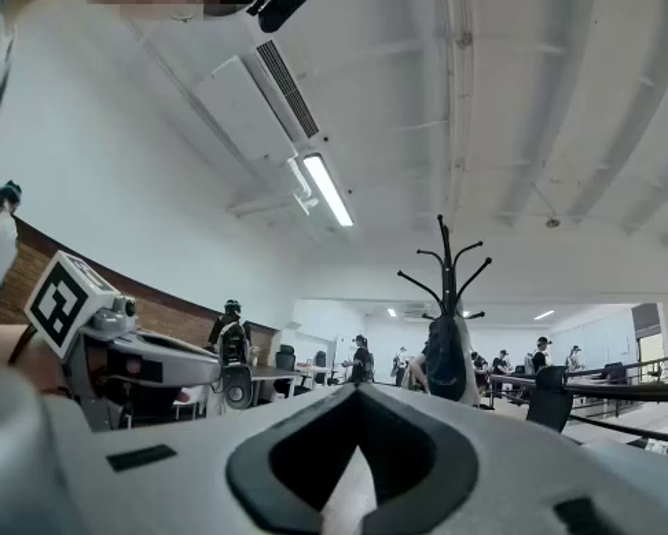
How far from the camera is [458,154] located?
6.918ft

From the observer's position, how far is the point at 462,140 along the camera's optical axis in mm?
1927

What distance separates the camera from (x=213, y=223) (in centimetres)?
282.1

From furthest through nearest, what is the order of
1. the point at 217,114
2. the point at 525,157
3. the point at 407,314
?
the point at 407,314 → the point at 525,157 → the point at 217,114

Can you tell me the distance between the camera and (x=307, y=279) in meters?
4.404

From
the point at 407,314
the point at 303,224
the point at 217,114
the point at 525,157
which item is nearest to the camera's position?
the point at 217,114

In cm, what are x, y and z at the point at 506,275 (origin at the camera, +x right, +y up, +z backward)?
(306.3, -10.2, -297.2)

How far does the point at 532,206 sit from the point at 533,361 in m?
2.561

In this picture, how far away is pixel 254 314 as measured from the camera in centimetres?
344.8

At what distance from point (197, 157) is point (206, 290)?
1867mm

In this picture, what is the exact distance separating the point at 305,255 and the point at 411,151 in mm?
3008

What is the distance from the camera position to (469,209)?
2938mm

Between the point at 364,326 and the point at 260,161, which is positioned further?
the point at 364,326

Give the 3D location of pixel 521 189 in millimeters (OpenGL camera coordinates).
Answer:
(2698, 1216, -2252)

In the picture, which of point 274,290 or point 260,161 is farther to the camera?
point 274,290

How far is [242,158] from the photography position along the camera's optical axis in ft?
8.233

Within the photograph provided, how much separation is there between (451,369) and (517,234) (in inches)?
157.60

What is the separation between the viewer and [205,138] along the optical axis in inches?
87.94

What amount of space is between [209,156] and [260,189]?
854 millimetres

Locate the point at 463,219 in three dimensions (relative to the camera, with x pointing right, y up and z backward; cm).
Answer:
(223.4, 87.5, -316.5)

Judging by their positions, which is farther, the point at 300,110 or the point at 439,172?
the point at 439,172

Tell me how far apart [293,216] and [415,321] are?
3.977m

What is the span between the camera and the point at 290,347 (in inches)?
157.96
